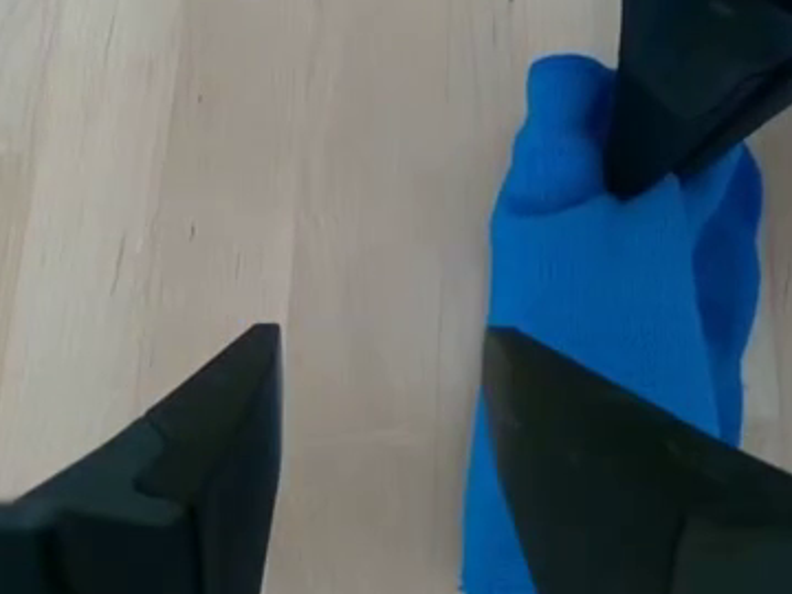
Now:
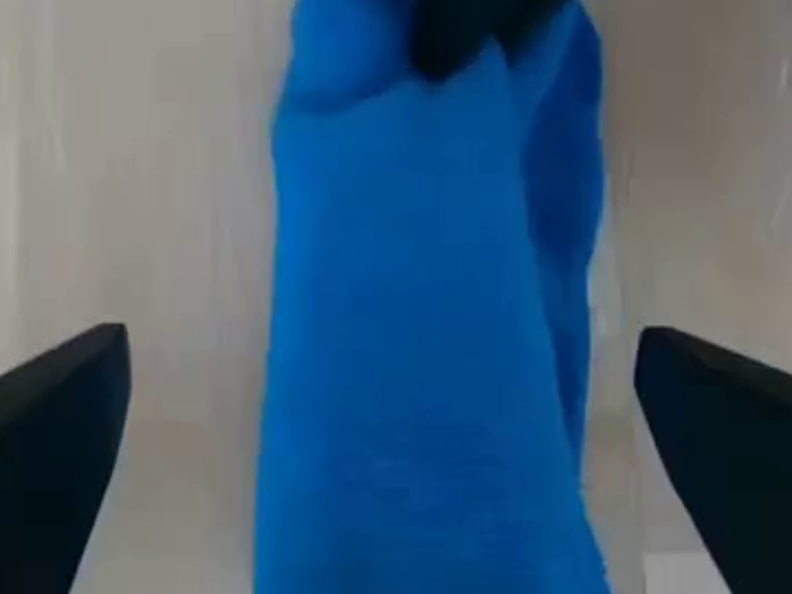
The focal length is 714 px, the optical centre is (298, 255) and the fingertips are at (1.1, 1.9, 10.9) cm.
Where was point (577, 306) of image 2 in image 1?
[732, 378]
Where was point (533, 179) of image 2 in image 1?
[698, 278]
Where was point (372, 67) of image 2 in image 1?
[574, 186]
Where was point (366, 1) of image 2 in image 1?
[573, 138]
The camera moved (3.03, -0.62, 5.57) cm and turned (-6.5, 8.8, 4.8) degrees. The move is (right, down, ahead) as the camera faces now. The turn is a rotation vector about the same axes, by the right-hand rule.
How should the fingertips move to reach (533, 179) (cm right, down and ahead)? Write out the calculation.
Same point in image 1: (698, 278)
Lens distortion: small, but there's too little parallax to triangulate reliably
Depth by eye ≈ 17.3 cm
Right of the camera = (x - centre x) · depth / focal length = (533 - 298) · 17.3 / 714 = 5.7 cm
Down from the camera = (y - centre y) · depth / focal length = (179 - 255) · 17.3 / 714 = -1.8 cm
Offset = (right, down, depth) - fingertips = (5.7, -1.8, 17.3) - (1.1, 1.9, 10.9) = (4.6, -3.7, 6.4) cm
Between the fingers? no
